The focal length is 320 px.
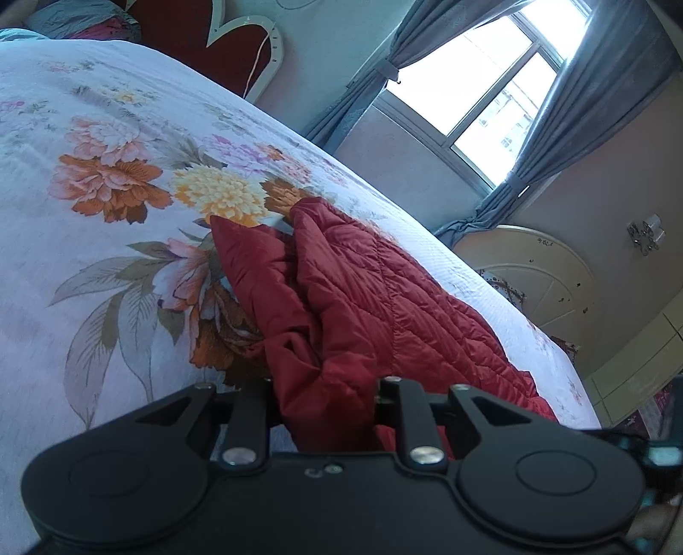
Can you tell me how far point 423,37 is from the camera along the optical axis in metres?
1.041

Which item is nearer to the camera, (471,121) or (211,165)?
(211,165)

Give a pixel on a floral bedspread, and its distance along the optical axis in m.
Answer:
(85,179), 0.187 m

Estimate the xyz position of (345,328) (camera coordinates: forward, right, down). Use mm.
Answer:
(134, 5, 16)

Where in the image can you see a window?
(482,81)

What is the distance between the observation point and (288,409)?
0.102 metres

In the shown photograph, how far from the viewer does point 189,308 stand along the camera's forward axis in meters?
0.193

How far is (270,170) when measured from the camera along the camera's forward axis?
1.450 ft

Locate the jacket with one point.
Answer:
[351,299]

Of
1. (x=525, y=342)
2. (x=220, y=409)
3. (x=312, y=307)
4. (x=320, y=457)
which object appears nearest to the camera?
(x=320, y=457)

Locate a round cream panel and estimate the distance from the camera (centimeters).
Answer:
(550, 281), 176.6 centimeters

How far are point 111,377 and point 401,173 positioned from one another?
66.25 inches

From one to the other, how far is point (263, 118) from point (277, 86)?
973mm

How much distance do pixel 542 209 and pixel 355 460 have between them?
6.689 feet

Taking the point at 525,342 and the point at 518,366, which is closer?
the point at 518,366

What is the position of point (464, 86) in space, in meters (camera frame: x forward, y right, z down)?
(1.315, 0.684, -1.069)

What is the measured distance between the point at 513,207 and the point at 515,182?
0.171 meters

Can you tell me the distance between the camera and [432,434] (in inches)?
2.77

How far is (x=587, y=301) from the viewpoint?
5.921 ft

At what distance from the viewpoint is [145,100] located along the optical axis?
1.103 ft

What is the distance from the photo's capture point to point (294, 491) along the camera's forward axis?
0.170 ft
